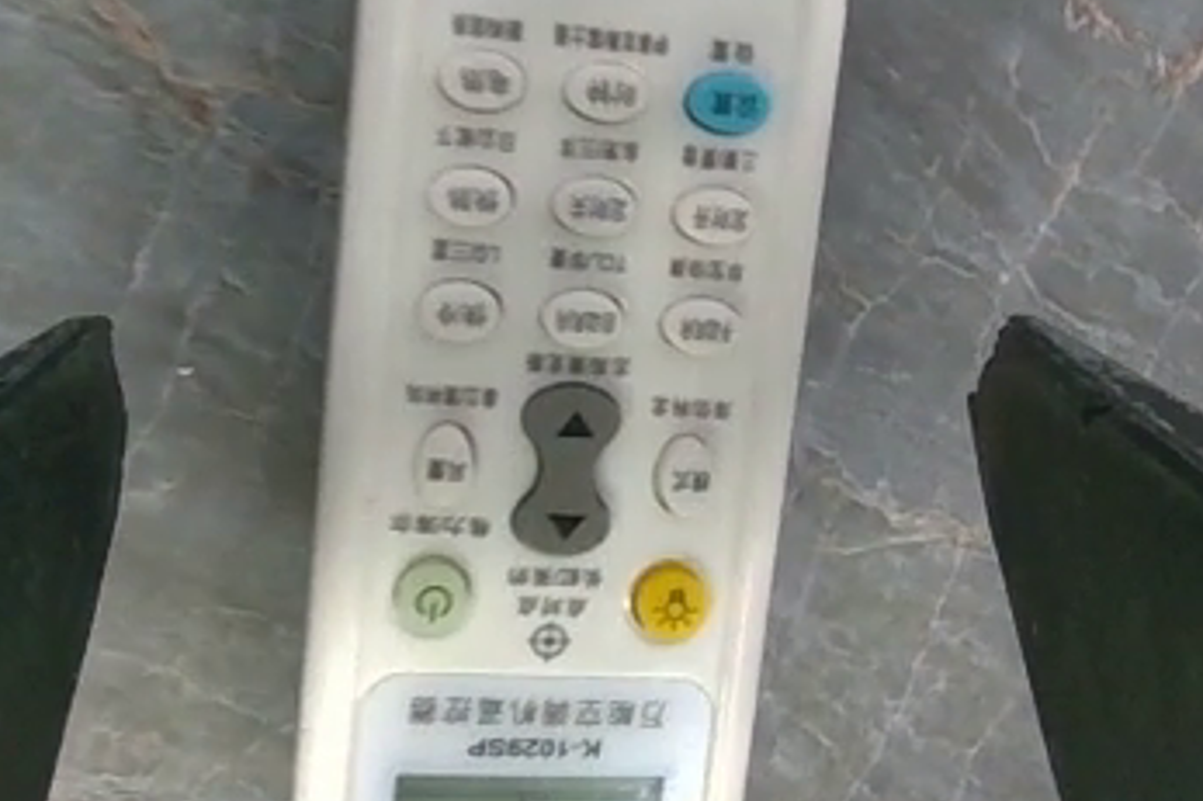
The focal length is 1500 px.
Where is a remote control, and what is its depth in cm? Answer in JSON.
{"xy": [598, 26], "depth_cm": 14.8}
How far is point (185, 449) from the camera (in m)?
0.17
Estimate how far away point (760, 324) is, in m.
0.15
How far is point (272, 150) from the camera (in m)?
0.17
